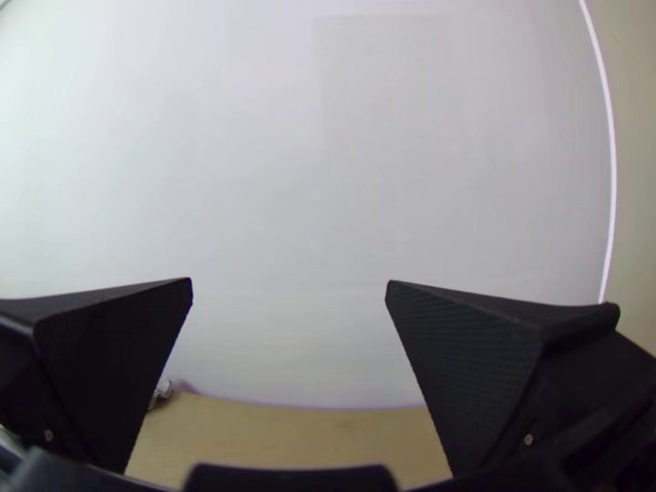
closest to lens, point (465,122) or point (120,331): point (120,331)
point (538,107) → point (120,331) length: 63 centimetres
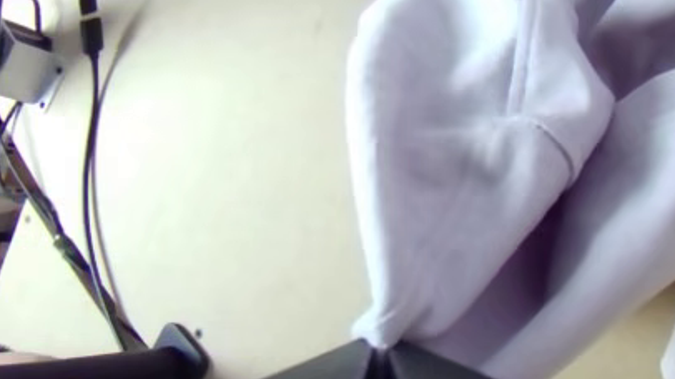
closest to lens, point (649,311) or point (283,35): point (649,311)
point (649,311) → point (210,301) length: 27 centimetres
